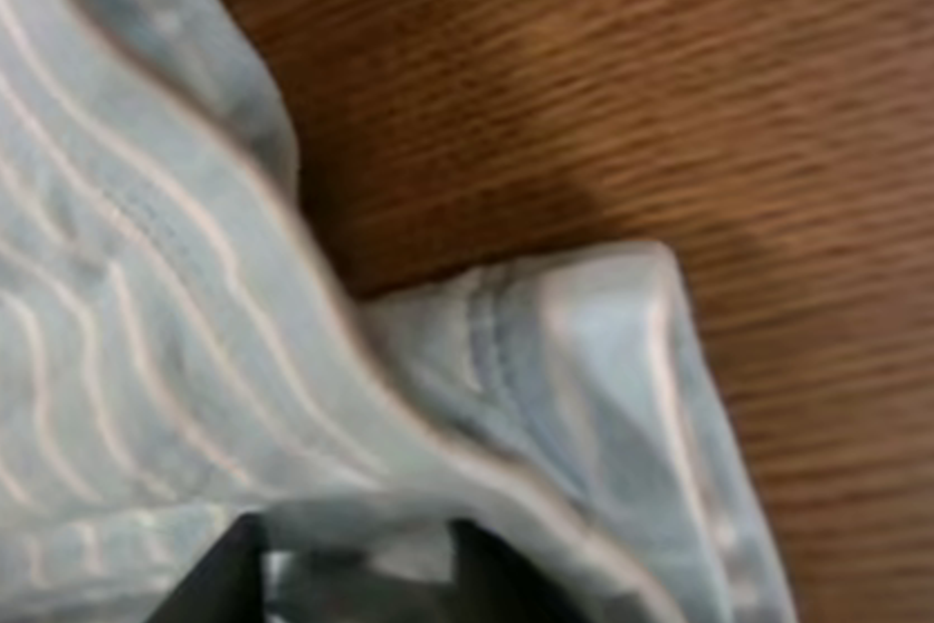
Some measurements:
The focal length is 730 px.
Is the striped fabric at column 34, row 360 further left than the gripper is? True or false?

true

